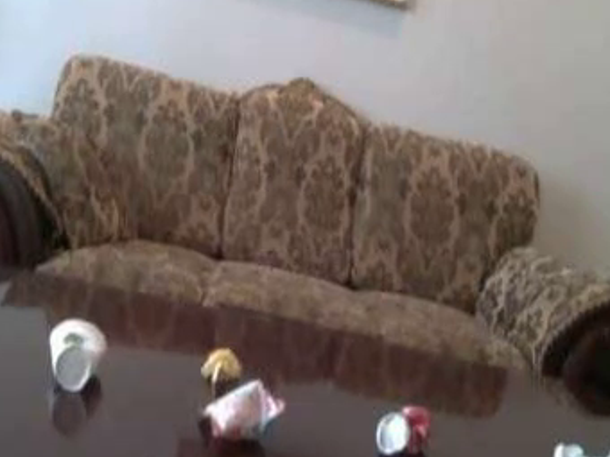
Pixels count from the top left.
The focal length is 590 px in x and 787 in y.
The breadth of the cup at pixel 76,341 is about 7.8 cm.
